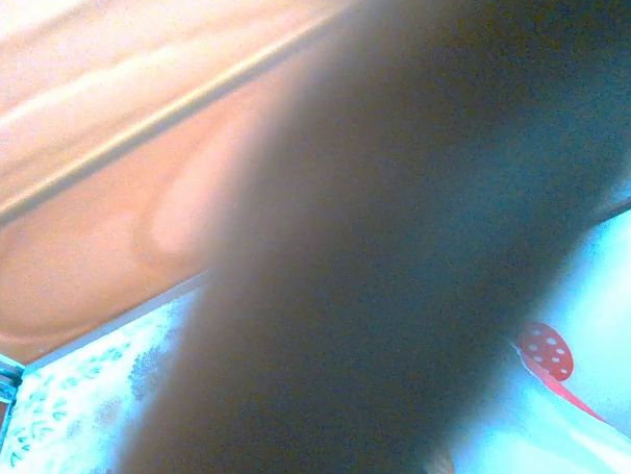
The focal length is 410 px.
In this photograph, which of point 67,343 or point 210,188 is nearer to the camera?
point 210,188

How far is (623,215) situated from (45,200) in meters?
0.560

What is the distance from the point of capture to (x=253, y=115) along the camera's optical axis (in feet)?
1.422

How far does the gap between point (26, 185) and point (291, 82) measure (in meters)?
0.296

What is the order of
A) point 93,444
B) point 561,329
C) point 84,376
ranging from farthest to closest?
point 84,376, point 93,444, point 561,329

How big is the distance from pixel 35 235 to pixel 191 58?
27.2 centimetres

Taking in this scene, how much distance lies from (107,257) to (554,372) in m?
0.484

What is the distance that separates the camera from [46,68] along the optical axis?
1.177 ft

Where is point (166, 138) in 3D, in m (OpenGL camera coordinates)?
(-0.157, 0.104, -0.426)

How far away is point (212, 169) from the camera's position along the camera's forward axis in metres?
0.462

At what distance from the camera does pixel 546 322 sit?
311mm

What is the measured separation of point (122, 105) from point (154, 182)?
0.090 metres

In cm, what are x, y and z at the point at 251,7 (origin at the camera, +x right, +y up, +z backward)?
(-5.9, 21.0, -36.8)

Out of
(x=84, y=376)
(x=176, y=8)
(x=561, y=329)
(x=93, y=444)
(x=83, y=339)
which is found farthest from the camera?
(x=83, y=339)

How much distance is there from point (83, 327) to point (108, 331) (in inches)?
2.20

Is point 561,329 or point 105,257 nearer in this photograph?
point 561,329

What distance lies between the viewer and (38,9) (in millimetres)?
331

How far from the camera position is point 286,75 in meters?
0.415

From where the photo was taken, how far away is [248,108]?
0.428 m

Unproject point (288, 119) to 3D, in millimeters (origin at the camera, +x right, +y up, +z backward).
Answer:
(-29, 128, -442)

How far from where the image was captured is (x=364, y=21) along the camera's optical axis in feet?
1.306

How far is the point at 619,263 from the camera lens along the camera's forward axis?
31.7 centimetres

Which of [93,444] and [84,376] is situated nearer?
[93,444]
